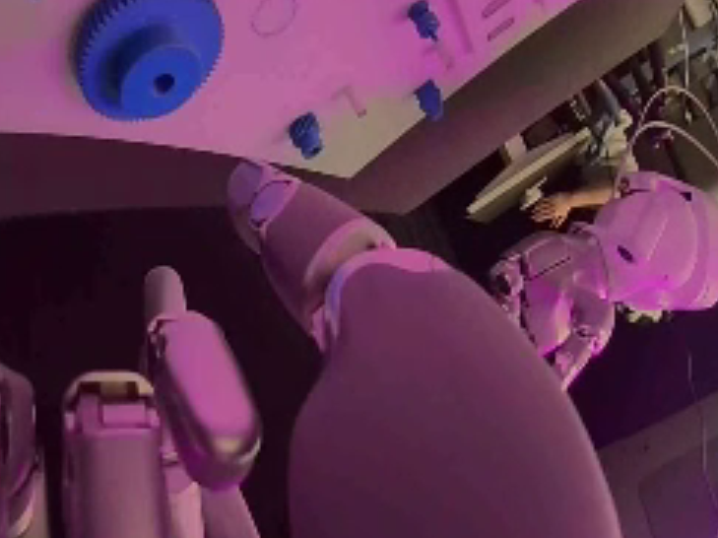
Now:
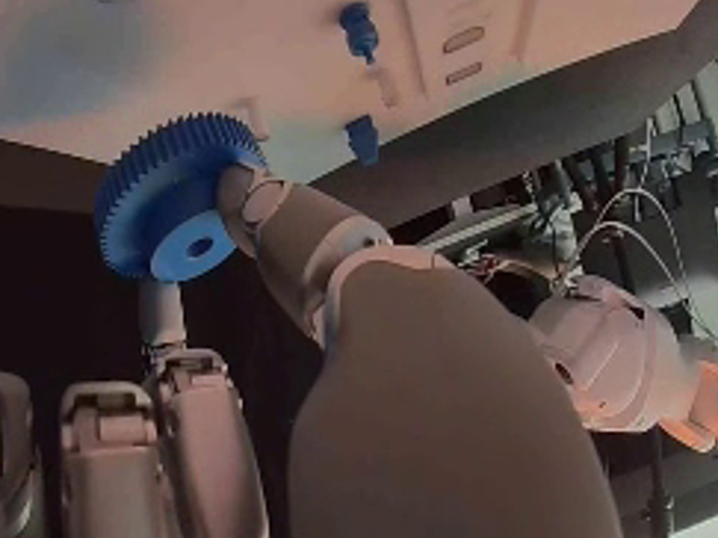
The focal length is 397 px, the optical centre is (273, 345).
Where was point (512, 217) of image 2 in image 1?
[567, 146]
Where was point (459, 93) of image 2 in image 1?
[499, 44]
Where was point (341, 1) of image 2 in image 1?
[408, 2]
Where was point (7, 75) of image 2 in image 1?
[194, 94]
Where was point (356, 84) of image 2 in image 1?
[422, 58]
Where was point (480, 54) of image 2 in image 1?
[511, 11]
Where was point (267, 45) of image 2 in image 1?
[362, 45]
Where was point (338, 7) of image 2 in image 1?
[407, 6]
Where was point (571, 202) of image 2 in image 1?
[621, 119]
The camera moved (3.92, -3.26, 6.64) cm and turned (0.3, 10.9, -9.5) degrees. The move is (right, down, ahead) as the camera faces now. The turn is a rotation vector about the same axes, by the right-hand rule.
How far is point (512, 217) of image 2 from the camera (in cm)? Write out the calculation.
In image 1: (567, 146)
Lens distortion: too large to triangulate
Depth by eye ≈ 140.9 cm
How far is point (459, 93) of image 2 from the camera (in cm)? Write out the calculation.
In image 1: (499, 44)
Lens distortion: too large to triangulate
Depth by eye ≈ 23.5 cm
